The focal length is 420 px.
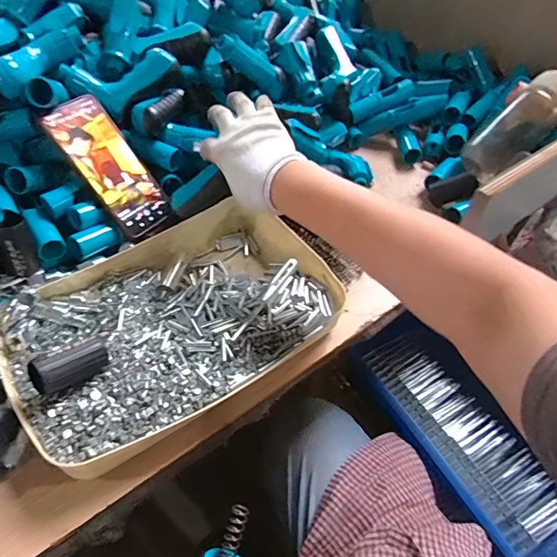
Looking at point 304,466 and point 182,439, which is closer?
point 182,439

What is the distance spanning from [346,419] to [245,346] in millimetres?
267

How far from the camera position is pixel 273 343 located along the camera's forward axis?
422 millimetres

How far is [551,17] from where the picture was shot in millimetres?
680

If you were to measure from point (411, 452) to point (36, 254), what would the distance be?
531mm

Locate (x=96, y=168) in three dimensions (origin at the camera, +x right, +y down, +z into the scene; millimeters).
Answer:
(-212, -124, 486)

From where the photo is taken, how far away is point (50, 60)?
49.5 centimetres

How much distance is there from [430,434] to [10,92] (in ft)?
2.353

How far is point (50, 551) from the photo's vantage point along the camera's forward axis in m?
0.321

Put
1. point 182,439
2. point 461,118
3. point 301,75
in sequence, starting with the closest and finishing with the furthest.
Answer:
1. point 182,439
2. point 301,75
3. point 461,118

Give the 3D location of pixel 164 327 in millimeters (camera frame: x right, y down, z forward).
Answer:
(-123, 54, 436)

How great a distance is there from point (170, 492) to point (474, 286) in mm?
769

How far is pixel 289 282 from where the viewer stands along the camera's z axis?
484 millimetres

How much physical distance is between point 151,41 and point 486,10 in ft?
1.831

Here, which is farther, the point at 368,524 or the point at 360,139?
the point at 360,139

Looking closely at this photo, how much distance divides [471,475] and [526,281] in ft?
1.434

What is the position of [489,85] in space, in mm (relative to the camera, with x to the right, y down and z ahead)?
(355, -322, 755)

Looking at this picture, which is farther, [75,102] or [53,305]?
[75,102]

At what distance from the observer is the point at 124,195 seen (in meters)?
0.500

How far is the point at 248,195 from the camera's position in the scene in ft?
1.412

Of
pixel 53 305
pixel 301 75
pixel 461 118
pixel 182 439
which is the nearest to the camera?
pixel 182 439

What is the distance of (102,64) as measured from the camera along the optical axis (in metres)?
0.538

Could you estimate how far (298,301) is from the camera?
463 mm
